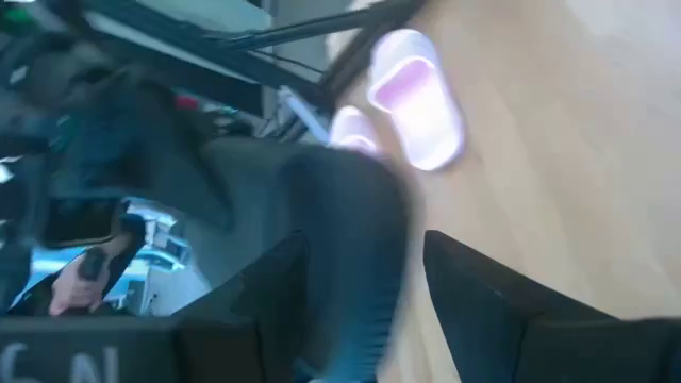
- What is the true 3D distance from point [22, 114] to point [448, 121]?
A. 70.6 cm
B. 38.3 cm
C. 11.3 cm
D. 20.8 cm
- B. 38.3 cm
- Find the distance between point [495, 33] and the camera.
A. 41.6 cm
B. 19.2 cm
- A. 41.6 cm
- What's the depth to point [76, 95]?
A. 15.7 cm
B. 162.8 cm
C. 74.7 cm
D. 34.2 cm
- A. 15.7 cm
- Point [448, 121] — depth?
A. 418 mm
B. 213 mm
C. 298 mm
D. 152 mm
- A. 418 mm
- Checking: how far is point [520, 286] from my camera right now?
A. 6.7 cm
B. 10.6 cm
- A. 6.7 cm
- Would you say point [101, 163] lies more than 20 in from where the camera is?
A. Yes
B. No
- B. No
